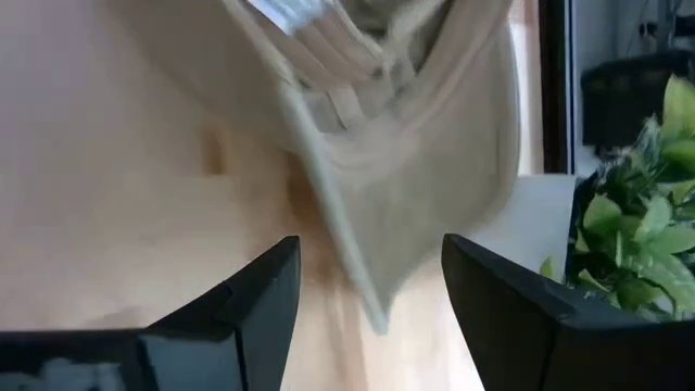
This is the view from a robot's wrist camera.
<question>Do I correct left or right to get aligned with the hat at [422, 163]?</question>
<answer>Right</answer>
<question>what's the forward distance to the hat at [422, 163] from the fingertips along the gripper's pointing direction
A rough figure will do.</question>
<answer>119 mm</answer>
